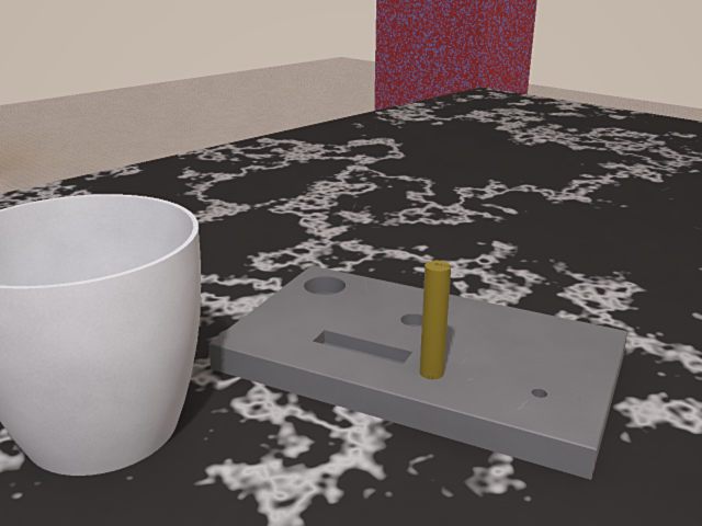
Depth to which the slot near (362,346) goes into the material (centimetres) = 0.6
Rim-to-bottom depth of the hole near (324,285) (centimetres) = 0.9
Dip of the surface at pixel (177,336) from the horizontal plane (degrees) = 83
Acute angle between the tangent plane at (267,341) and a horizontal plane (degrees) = 0
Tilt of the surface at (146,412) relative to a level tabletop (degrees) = 76
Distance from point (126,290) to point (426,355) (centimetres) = 12.2
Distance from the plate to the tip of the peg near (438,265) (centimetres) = 4.8
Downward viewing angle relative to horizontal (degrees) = 24
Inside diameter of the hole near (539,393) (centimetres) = 0.6
